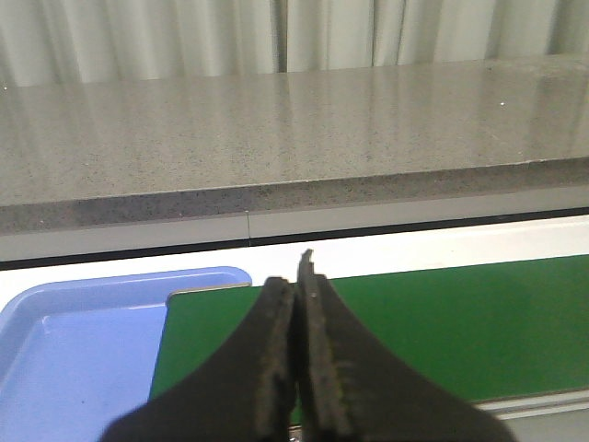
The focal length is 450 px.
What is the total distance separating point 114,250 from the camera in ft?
2.005

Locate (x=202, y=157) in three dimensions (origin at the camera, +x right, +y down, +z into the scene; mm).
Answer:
(-136, -63, 665)

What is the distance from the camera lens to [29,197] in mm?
568

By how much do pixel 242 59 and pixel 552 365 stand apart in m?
0.999

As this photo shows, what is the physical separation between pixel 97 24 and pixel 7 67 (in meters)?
0.239

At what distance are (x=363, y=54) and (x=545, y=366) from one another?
0.954 metres

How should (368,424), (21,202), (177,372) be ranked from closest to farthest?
(368,424), (177,372), (21,202)

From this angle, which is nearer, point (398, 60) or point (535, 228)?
point (535, 228)

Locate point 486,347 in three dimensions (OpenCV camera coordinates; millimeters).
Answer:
(150, 116, 358)

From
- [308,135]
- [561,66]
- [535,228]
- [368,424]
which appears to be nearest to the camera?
[368,424]

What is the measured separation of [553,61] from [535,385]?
1.010m

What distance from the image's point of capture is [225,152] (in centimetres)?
68.4

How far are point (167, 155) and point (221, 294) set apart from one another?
1.056 ft

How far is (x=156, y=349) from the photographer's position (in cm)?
46.0

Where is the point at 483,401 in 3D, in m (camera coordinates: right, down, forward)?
(0.131, 0.139, 0.317)

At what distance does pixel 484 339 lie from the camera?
1.200 ft

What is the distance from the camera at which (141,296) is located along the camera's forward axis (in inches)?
20.25

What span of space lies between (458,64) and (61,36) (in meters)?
0.966

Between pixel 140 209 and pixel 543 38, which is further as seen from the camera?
pixel 543 38

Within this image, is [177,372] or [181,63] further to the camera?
[181,63]

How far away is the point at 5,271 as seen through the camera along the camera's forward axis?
59.0 centimetres

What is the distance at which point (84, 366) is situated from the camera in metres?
0.444

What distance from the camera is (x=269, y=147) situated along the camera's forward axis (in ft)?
2.273
